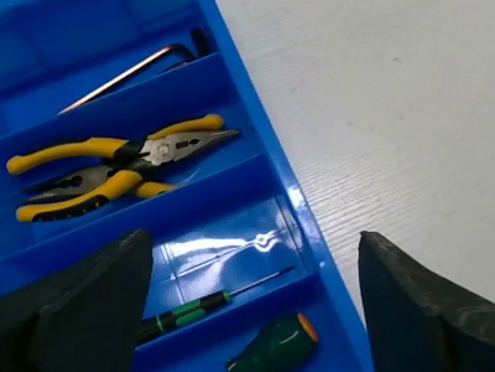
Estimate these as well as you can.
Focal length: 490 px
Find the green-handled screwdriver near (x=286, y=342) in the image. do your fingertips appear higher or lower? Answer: higher
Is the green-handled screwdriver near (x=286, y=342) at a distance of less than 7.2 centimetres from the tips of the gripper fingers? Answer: no
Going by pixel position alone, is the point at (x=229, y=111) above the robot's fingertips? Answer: yes
